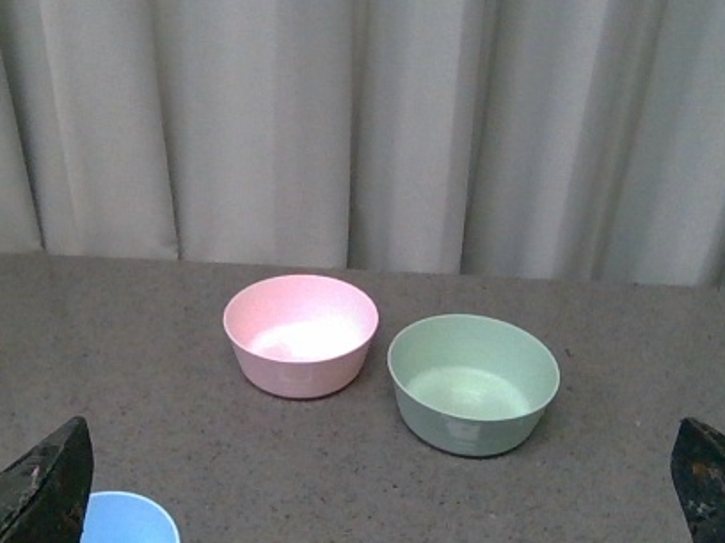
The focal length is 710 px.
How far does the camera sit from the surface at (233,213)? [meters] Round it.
0.68 m
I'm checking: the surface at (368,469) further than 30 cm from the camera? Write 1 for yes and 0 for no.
1
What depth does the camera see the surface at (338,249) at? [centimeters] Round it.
70 cm
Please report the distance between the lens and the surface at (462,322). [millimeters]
552 mm
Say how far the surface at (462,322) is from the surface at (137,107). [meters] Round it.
0.34 m
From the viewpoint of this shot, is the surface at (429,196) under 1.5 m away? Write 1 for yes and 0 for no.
1
